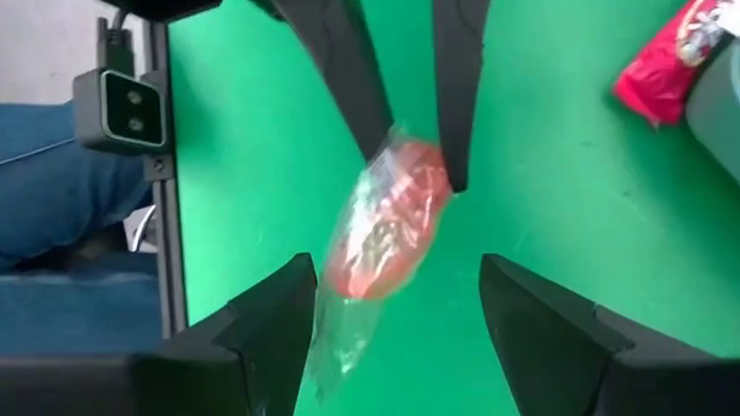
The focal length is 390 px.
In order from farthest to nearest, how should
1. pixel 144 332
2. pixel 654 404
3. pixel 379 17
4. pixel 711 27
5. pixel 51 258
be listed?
pixel 51 258 > pixel 144 332 > pixel 379 17 > pixel 711 27 > pixel 654 404

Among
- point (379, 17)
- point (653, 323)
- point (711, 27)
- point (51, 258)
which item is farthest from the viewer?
point (51, 258)

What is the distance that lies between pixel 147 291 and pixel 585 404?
0.515 metres

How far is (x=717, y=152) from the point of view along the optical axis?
17.6cm

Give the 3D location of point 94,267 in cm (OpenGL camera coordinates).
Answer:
(-35.8, -7.7, -49.9)

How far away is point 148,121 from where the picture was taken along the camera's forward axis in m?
0.255

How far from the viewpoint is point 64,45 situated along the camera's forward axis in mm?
1295

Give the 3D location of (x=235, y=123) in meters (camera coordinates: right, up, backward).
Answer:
(-0.090, 0.057, -0.262)

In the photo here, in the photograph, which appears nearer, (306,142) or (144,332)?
(306,142)

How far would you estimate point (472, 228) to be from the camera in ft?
0.713

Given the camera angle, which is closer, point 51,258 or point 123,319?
point 123,319

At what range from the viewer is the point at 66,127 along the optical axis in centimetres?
44.9

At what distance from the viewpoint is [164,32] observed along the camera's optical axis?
0.280 m

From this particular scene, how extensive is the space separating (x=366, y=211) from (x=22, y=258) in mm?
576

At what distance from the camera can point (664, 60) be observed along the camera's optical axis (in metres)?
0.176

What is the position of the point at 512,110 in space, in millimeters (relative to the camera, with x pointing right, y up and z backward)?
(77, 53, -212)

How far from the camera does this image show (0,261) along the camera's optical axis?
459 millimetres

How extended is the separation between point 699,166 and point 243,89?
260 millimetres

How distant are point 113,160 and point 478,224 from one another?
17.72 inches

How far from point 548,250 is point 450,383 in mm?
91

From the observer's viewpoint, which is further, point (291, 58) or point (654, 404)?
point (291, 58)

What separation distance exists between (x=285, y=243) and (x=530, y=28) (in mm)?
188

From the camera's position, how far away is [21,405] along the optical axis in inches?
1.33
